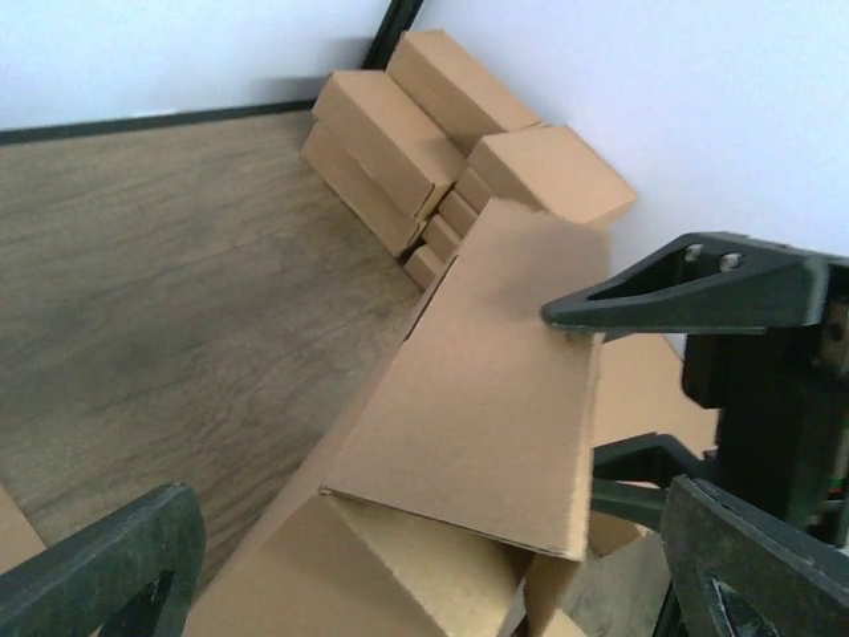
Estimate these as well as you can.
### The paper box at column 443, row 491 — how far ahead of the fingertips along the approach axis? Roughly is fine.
3 centimetres.

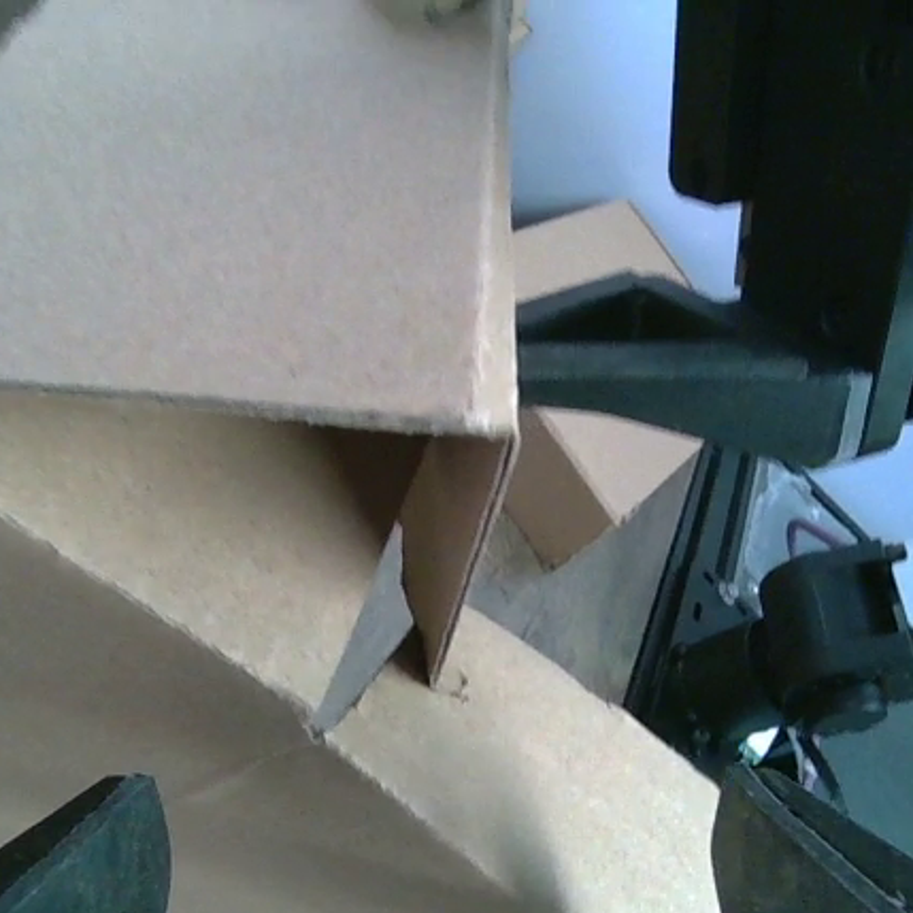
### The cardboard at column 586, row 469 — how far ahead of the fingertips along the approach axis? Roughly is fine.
36 centimetres.

